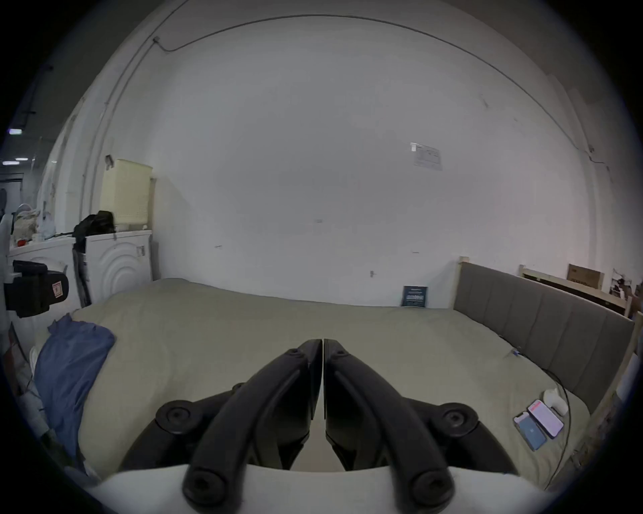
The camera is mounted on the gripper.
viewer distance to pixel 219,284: 113.9 cm
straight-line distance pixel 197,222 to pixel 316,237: 81.7 cm
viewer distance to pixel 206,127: 99.2 cm
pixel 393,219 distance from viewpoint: 106.0 cm
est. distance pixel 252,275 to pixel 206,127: 112.5 cm
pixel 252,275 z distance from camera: 112.3 cm
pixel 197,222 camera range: 108.9 cm
